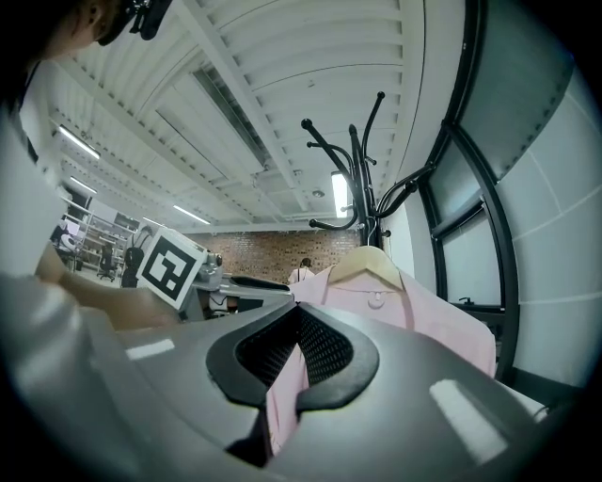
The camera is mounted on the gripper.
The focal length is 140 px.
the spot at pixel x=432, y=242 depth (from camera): 1.340 meters.
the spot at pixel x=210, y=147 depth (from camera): 1.380 meters.
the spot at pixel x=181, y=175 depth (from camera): 2.341 meters.
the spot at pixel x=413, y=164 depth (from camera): 1.434 meters.
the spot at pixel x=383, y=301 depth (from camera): 0.197 meters.
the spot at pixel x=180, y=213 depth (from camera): 4.015 meters.
